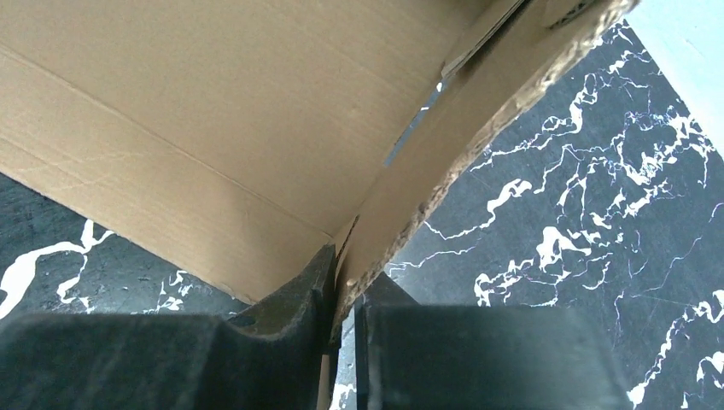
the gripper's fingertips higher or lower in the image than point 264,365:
higher
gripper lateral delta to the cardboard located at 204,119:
left: 0.073 metres
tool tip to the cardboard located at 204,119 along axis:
0.077 metres
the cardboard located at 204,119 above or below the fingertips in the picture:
above
